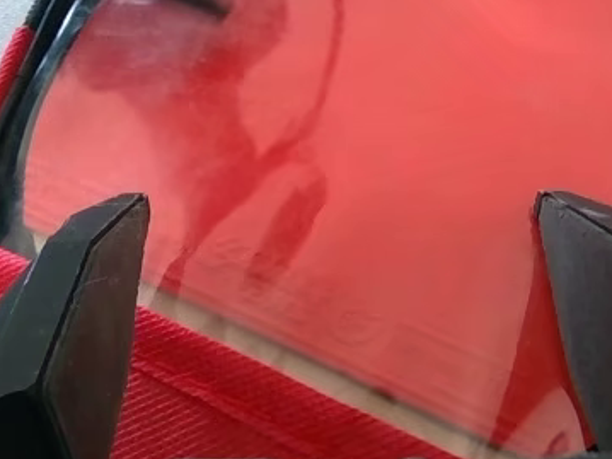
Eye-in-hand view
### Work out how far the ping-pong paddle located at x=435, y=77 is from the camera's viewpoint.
From where the picture was taken, the ping-pong paddle located at x=435, y=77 is about 6.1 inches away.

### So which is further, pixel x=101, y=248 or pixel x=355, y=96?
Of the pair pixel x=101, y=248 and pixel x=355, y=96, the one farther out is pixel x=355, y=96.

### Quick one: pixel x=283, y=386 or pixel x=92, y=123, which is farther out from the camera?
From the camera's viewpoint, the farther of pixel x=92, y=123 and pixel x=283, y=386 is pixel x=92, y=123.

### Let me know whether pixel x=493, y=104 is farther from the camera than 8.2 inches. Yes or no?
No

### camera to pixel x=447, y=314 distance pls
The distance between the lens and pixel x=447, y=314 is 5.3 inches.

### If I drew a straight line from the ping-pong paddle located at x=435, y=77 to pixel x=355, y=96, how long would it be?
In the real scene, the ping-pong paddle located at x=435, y=77 and pixel x=355, y=96 are separated by 0.8 inches, point to point.

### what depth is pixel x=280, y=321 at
The range from the camera to pixel x=280, y=321 is 5.5 inches.

